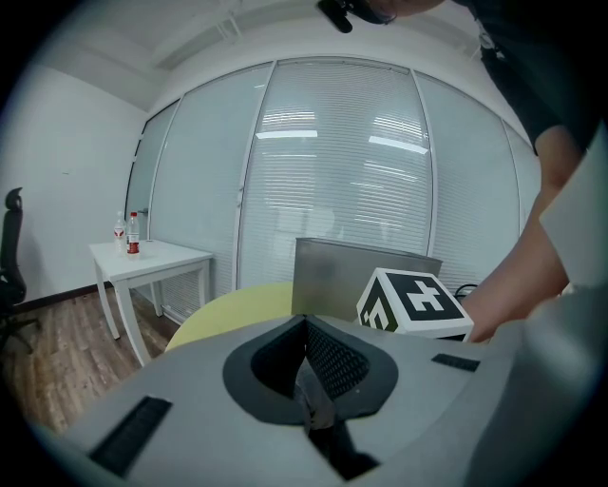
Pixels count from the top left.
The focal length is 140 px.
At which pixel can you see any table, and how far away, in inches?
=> (237,304), 16.6 in
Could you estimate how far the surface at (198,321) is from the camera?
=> ~11.7 in.
